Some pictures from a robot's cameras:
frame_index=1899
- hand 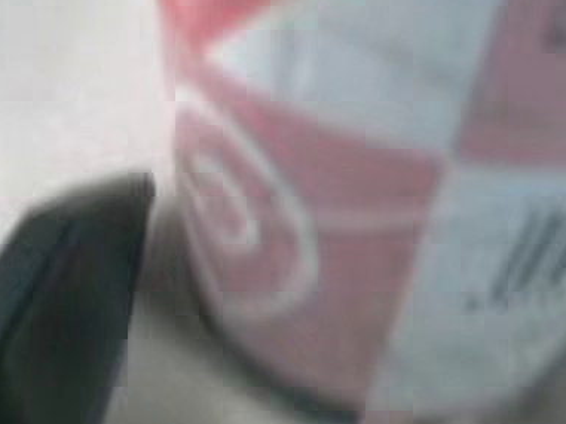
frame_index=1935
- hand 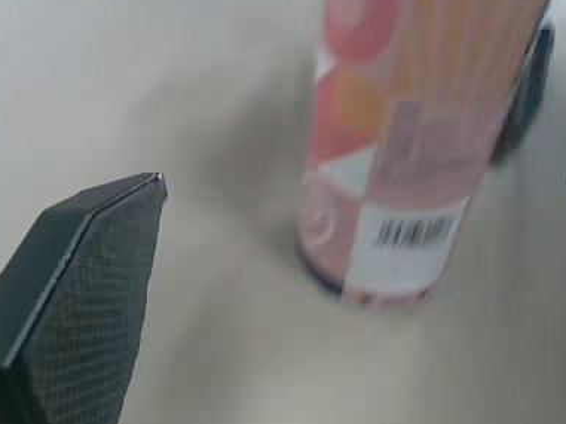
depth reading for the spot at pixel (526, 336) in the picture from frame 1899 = 3 inches.
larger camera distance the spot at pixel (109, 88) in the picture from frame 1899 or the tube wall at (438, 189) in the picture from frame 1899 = The spot at pixel (109, 88) in the picture from frame 1899.
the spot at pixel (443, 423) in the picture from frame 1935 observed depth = 7 inches.
